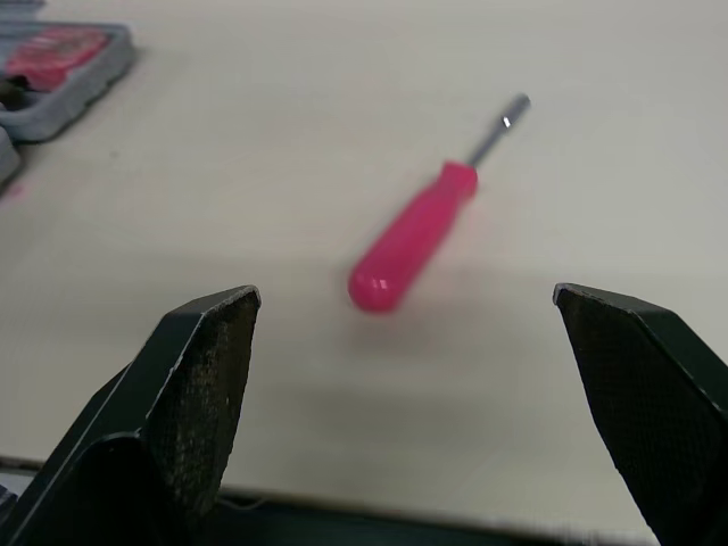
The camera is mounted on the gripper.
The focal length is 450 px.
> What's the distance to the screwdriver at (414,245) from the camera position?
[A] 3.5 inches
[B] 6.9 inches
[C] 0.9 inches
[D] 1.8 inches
B
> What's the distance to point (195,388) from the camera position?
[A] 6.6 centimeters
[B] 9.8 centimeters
A
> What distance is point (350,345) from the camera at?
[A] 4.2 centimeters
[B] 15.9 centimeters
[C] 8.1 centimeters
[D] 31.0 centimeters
B
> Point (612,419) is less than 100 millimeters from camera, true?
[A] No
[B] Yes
B
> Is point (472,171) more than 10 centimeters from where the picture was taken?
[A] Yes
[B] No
A
